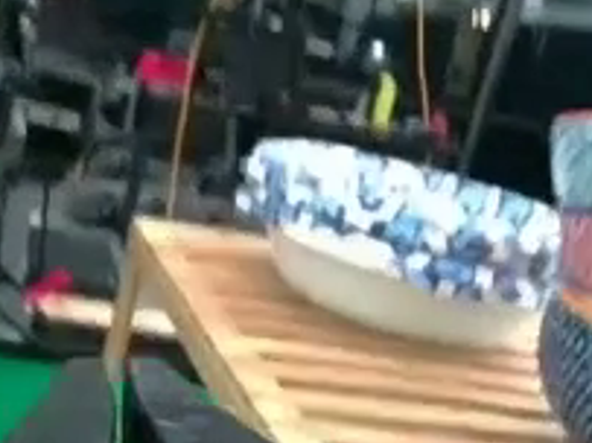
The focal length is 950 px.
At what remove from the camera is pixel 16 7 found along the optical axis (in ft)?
1.98

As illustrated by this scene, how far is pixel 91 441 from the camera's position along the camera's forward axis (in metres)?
0.08

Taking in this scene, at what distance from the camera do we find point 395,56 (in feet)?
12.37

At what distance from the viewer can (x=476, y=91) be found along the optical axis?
152.19 inches

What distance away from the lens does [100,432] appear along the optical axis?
0.08 m

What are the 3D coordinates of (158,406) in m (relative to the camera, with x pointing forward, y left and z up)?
(0.092, 0.013, -0.018)

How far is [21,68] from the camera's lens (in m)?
0.61

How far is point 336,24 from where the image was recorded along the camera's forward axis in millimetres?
3687

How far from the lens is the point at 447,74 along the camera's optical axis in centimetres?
384.5

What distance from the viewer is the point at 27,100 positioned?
61.6 cm
